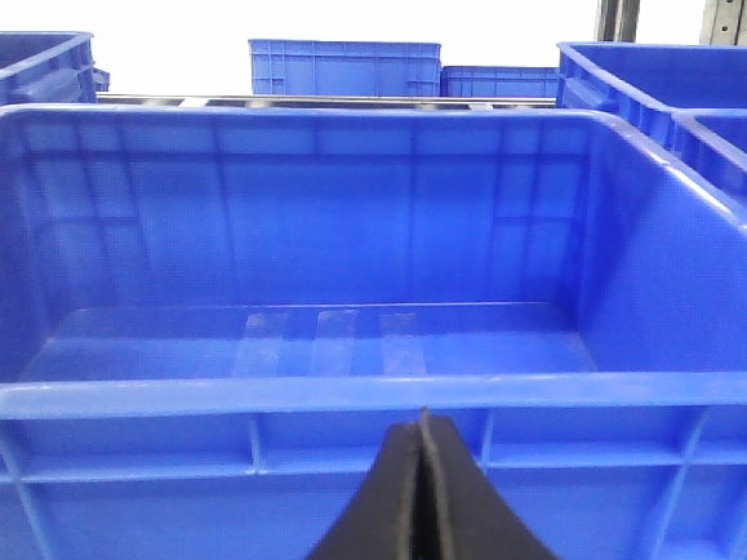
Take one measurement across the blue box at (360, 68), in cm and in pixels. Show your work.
Physical size ≈ 43.4 cm
Opposite edges: (251, 66), (438, 70)
Size in the image = sqrt((438 - 251)^2 + (70 - 66)^2) = 187 px
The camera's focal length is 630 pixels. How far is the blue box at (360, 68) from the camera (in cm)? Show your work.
Depth = focal length * physical size / size in the image = 630 * 43.4 / 187 = 146.2 cm
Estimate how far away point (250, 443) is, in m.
0.188
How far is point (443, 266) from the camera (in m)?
0.514
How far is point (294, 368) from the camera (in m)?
0.459
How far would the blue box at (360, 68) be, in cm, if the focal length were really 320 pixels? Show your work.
Depth = focal length * physical size / size in the image = 320 * 43.4 / 187 = 74.3 cm
